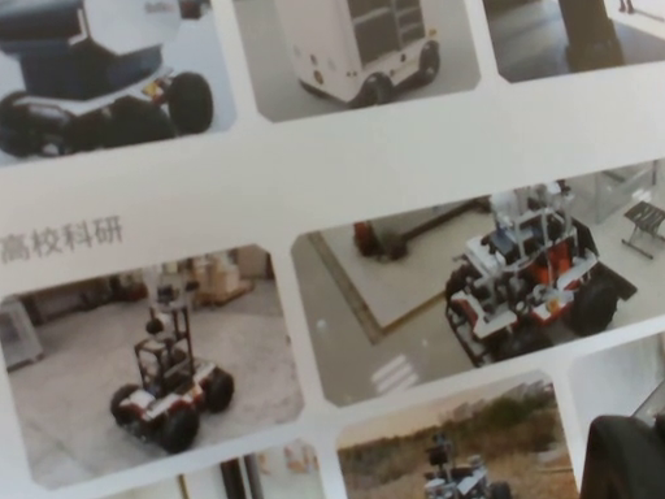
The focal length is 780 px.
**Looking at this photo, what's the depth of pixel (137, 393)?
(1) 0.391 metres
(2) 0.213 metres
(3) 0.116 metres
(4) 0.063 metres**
3

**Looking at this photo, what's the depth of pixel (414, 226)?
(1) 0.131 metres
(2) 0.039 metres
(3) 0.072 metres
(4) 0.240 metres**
1

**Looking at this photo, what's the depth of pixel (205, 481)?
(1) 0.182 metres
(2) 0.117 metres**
2

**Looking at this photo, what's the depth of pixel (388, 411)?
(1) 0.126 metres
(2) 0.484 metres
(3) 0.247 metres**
1

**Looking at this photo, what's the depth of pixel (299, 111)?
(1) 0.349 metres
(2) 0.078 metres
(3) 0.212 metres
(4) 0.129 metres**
4

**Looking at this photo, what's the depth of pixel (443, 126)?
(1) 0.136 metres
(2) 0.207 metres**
1

